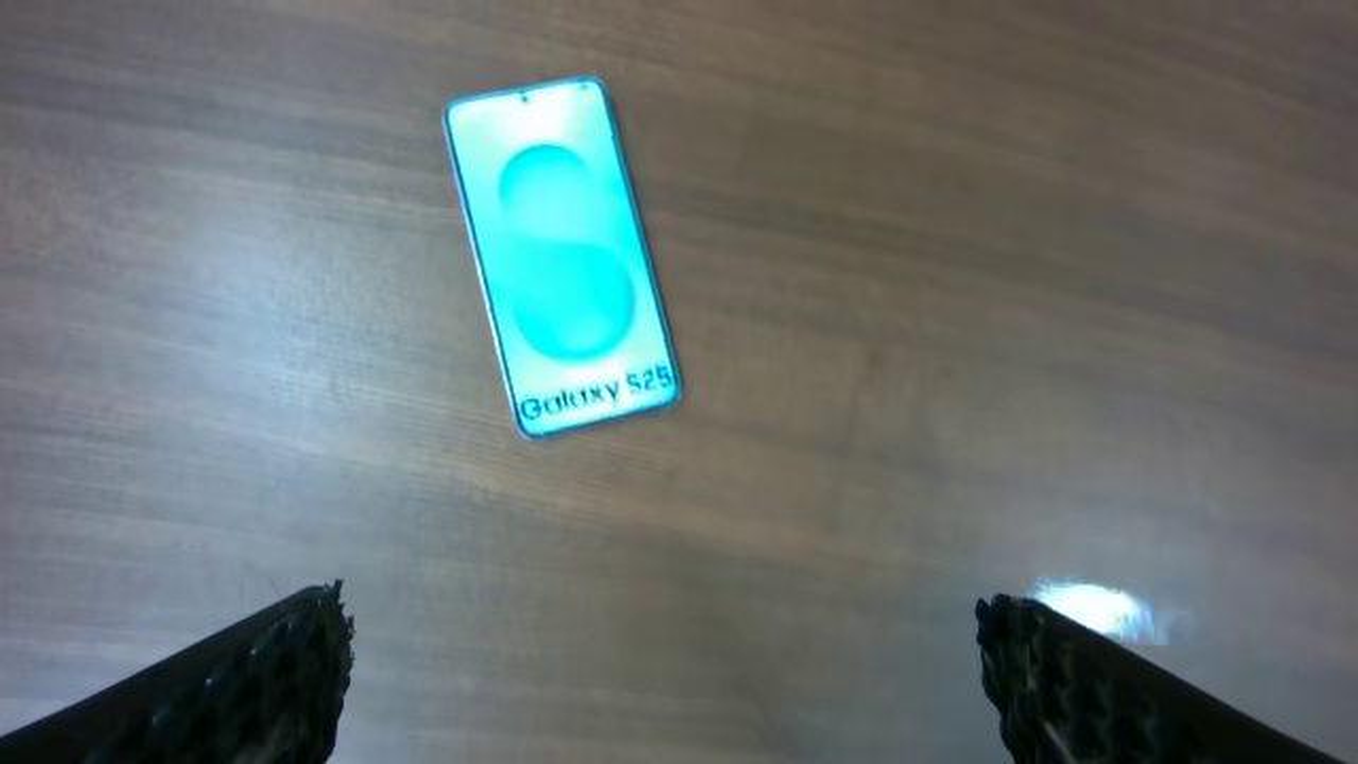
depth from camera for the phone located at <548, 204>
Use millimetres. 290mm
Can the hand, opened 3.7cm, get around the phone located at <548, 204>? nope
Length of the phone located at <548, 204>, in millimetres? 145mm
